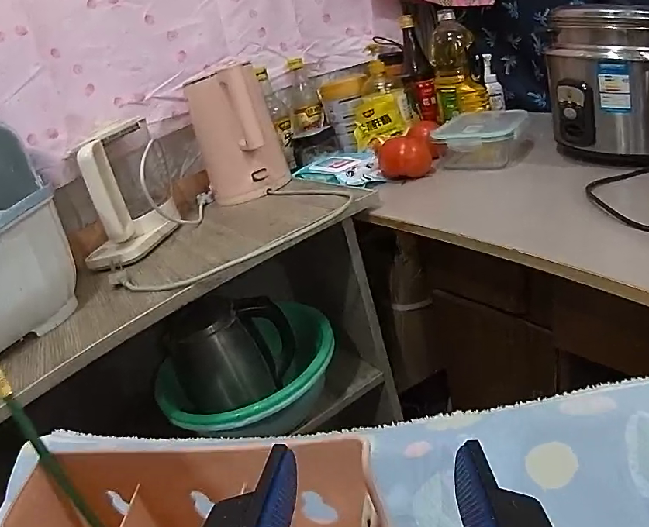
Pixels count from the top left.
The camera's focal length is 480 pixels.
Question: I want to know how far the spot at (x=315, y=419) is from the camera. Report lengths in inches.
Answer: About 31.3 inches

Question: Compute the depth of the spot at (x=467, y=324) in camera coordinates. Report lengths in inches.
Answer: About 32.8 inches

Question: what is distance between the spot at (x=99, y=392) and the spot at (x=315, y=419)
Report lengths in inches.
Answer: About 16.0 inches

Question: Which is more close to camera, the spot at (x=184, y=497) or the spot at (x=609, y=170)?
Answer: The spot at (x=184, y=497)

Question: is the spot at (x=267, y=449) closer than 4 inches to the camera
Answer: No

